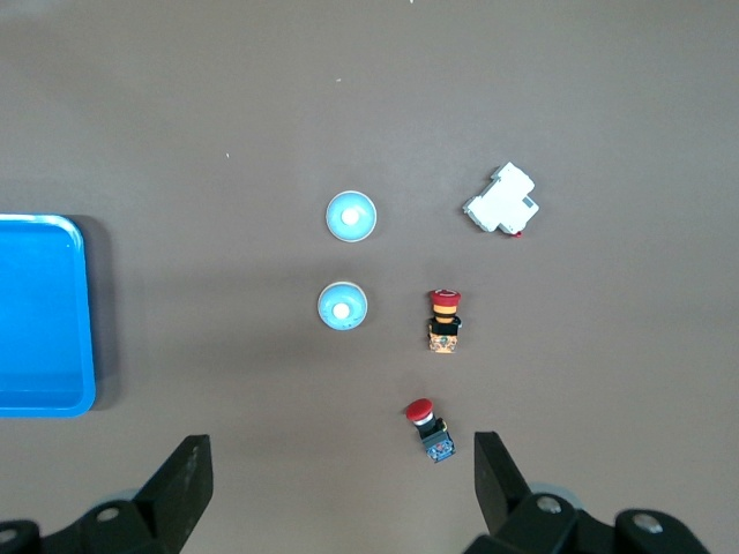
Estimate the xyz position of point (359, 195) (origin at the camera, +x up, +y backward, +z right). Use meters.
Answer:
(0.103, -0.553, -0.016)

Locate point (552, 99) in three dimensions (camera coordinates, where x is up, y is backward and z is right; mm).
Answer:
(223, -551, 224)

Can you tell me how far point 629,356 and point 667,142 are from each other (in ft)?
0.918

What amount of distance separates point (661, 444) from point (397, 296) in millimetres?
423

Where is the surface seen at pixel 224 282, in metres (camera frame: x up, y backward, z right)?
(-0.004, -0.585, -0.193)

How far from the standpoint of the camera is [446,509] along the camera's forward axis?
0.629 meters

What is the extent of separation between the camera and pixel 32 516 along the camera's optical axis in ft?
2.079

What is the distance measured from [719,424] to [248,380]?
25.52 inches

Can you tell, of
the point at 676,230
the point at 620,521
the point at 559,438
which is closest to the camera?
the point at 620,521

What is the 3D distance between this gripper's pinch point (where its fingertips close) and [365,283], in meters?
0.424

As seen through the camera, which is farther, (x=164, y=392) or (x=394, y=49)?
(x=164, y=392)

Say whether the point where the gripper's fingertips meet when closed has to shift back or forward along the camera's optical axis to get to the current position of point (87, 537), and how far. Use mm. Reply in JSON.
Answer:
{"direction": "back", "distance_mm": 67}

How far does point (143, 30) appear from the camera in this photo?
54.1cm

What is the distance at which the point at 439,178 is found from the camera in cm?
56.5

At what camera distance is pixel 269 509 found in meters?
0.630

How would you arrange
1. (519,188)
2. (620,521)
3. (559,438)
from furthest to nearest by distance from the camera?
(559,438), (519,188), (620,521)

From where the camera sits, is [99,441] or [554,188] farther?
[99,441]

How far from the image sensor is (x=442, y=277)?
58.3 cm

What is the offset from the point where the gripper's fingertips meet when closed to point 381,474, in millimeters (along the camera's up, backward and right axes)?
(-214, -458, 24)

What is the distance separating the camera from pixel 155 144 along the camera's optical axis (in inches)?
22.07

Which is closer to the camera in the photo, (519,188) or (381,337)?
(519,188)

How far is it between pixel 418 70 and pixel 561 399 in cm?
47.0

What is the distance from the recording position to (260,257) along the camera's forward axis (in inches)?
22.85

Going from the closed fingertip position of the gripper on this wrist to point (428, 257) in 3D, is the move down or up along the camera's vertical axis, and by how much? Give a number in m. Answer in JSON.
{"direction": "up", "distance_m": 0.087}

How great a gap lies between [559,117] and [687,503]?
1.857 feet

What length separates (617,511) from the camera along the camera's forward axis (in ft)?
2.061
